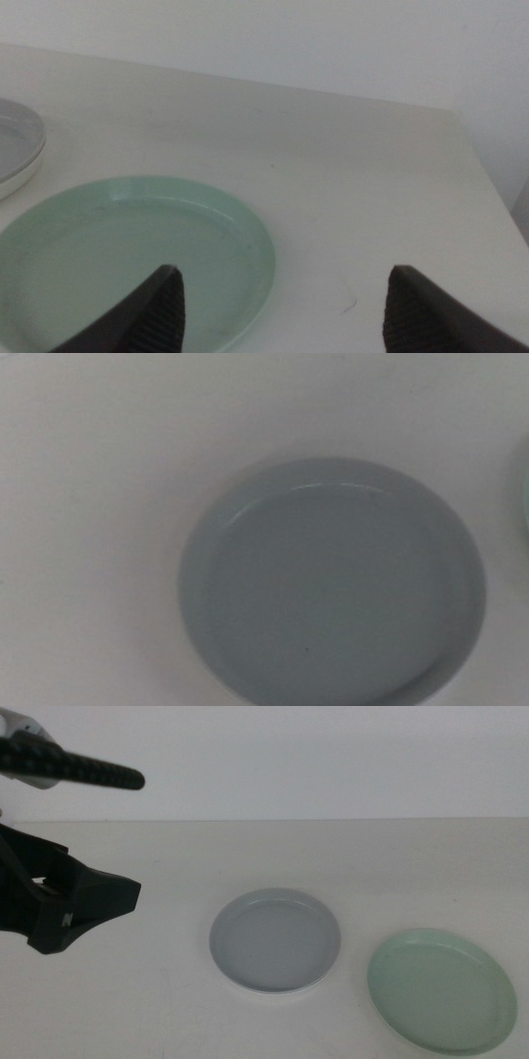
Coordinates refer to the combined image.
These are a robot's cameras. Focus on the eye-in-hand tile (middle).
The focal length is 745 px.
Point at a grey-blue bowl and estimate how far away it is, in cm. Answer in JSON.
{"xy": [332, 589], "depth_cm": 49.1}
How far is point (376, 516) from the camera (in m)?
0.524
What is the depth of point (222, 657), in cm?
44.7
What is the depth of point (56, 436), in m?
0.554
